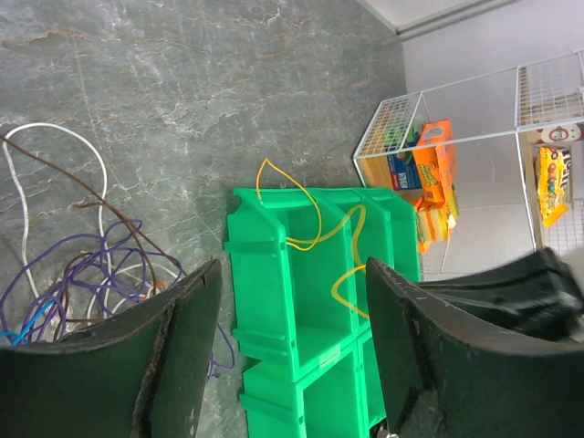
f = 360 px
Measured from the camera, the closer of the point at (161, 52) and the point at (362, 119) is the point at (161, 52).
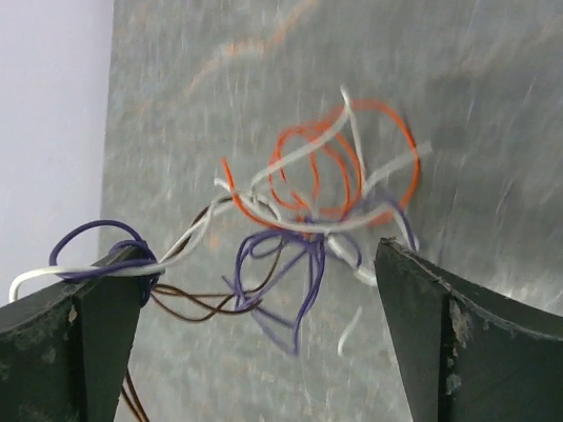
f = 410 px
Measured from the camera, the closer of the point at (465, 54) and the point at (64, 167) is the point at (465, 54).
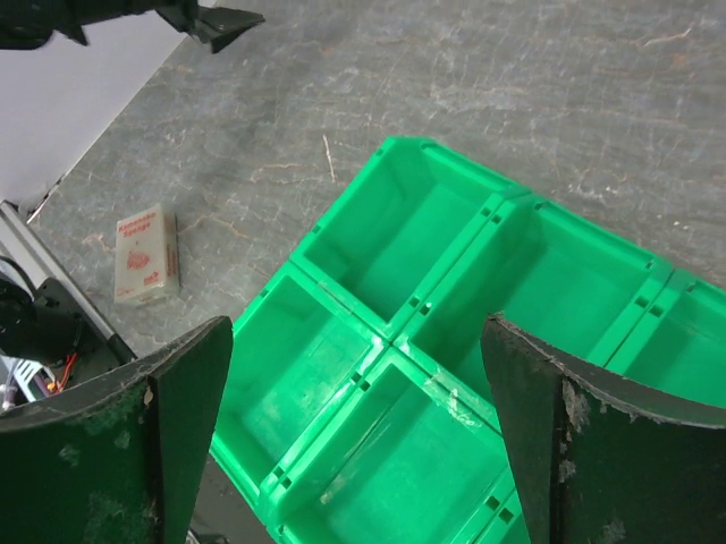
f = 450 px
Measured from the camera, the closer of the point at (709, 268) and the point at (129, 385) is the point at (129, 385).
